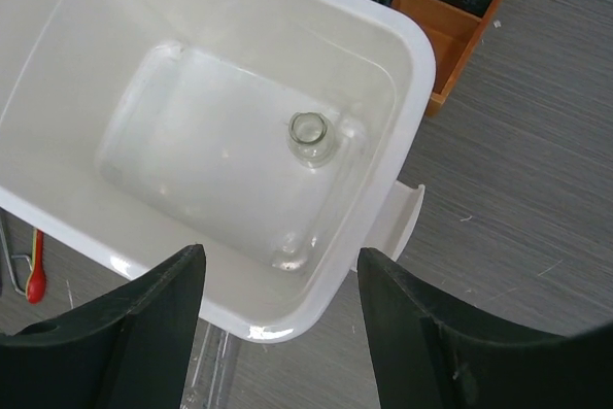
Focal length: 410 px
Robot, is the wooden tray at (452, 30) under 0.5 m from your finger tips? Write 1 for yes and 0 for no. 1
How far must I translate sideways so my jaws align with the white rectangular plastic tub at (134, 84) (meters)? left: 0.175 m
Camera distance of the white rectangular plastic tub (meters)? 0.470 m
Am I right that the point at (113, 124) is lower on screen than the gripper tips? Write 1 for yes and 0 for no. 0
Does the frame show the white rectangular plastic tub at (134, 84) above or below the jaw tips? above
